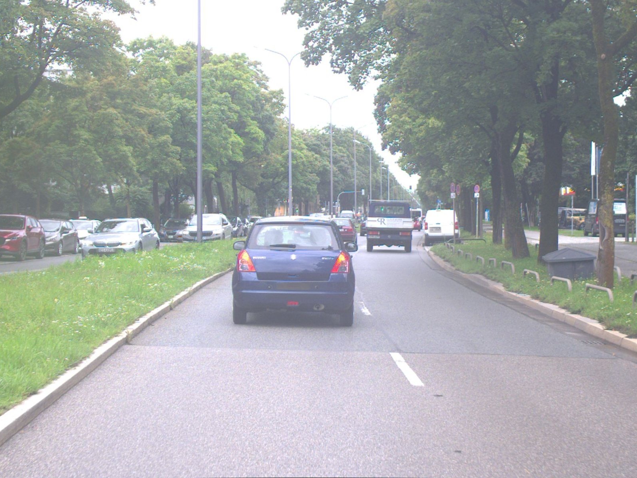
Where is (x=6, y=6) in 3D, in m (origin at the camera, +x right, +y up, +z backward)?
(-9.26, 6.83, -40.32)

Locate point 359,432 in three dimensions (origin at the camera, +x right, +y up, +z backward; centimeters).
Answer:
(30, -139, -989)

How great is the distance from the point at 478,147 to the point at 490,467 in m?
46.7

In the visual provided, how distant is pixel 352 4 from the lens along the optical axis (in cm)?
3911

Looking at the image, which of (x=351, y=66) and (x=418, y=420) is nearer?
(x=418, y=420)

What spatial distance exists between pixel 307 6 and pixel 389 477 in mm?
31785

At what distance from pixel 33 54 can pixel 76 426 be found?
138ft

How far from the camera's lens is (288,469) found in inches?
332

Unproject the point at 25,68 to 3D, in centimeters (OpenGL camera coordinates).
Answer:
(-1153, 668, -5359)

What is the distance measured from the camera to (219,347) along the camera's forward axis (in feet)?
52.9

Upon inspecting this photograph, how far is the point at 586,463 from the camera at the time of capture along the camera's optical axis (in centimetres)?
883

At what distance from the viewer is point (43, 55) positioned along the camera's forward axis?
171 feet

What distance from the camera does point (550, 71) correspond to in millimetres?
30199

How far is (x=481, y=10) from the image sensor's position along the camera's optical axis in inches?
1351

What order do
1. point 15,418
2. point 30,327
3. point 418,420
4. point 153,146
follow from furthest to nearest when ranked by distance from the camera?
point 153,146, point 30,327, point 418,420, point 15,418

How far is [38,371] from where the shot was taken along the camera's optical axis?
11085 mm

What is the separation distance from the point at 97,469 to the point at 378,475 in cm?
172

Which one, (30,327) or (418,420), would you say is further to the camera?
(30,327)

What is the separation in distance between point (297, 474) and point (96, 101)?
60788 millimetres

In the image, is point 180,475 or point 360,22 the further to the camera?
point 360,22

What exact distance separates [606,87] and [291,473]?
2230 centimetres

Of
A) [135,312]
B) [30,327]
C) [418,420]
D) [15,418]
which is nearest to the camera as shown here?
[15,418]

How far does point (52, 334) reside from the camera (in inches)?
583
